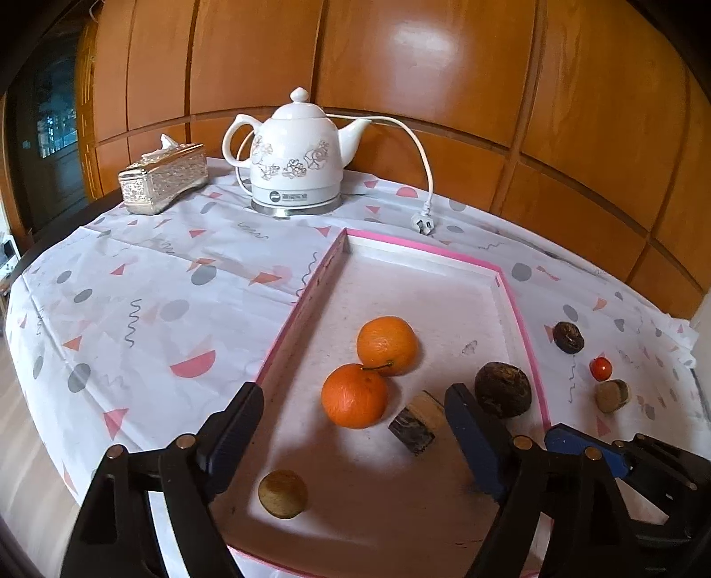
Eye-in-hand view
Prompt: distance between the spot at pixel <269, 192> and the spot at pixel <159, 488> (millimetres)? A rough figure will do.
Response: 383mm

Prompt: Say the depth of the spot at pixel <295, 459>. In millimetres, please. A rough figure will do.
Response: 137mm

Prompt: how far behind the spot at pixel <541, 424>, depth-wise, is the spot at pixel <213, 270> (millimetres)? A rough figure will do.
Response: 119mm

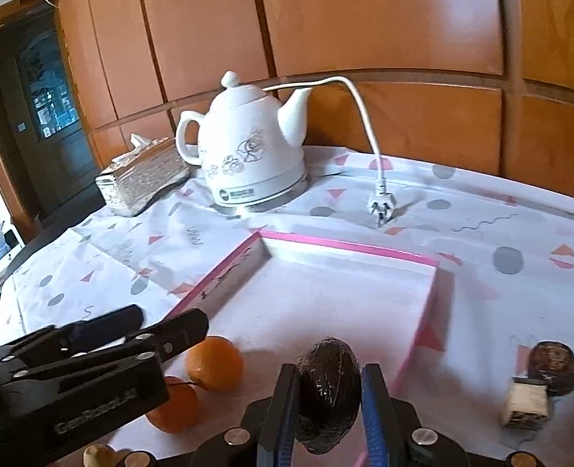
Prompt: distance between the spot at pixel <320, 145> and the spot at pixel <109, 226> (millimetres)? A rough figure will do.
Response: 426mm

Prompt: Say the depth of the spot at pixel <261, 193>. In millimetres, please. A rough figure will do.
Response: 451mm

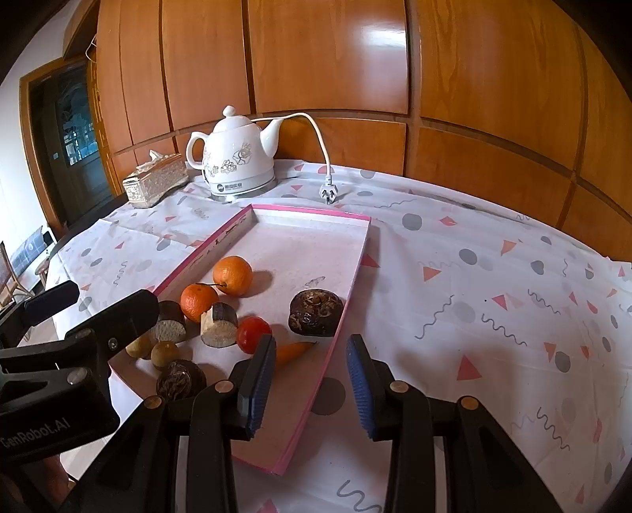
Prompt: distance between the spot at pixel <170, 228> and the spot at pixel <223, 364> (millimetres)? A rough figure will do.
Response: 321mm

Prompt: Say the depth of the spot at pixel <170, 228>. In millimetres, please. A rough figure will do.
Response: 390mm

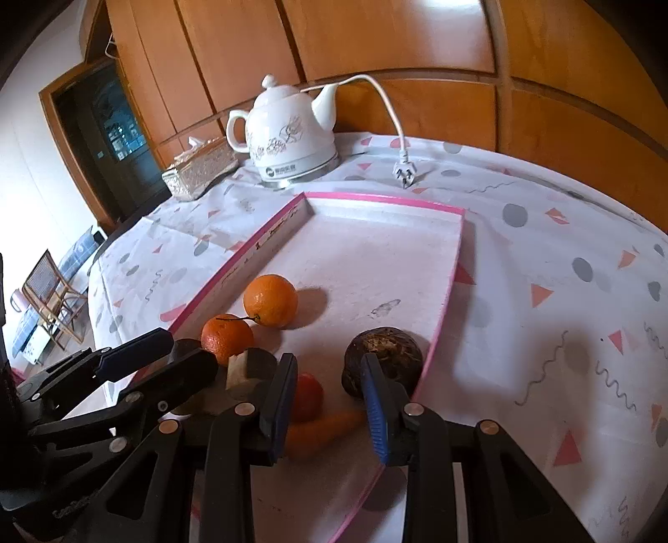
Prompt: distance between the spot at pixel <347, 398> and the spot at pixel <217, 312> (millimetres)? A rough figure will do.
Response: 145mm

Prompt: Say the depth of the spot at pixel <335, 478>. In millimetres, please. A rough figure will do.
Response: 116mm

